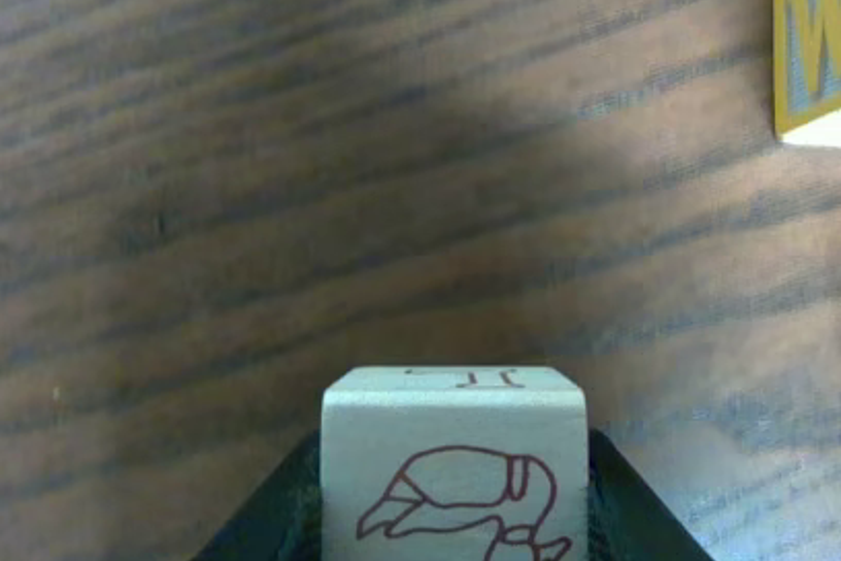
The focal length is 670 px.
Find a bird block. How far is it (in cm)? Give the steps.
Location: (452, 440)
Endpoints: (322, 484), (586, 484)
Size in pixels = 586 - 322 = 264 px
True size ≈ 3.0 cm
Depth = focal length × true size / size in pixels = 670 × 3.0 / 264 = 7.6 cm
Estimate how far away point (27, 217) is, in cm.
10.9
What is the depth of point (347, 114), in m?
0.111
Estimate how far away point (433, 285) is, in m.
0.108
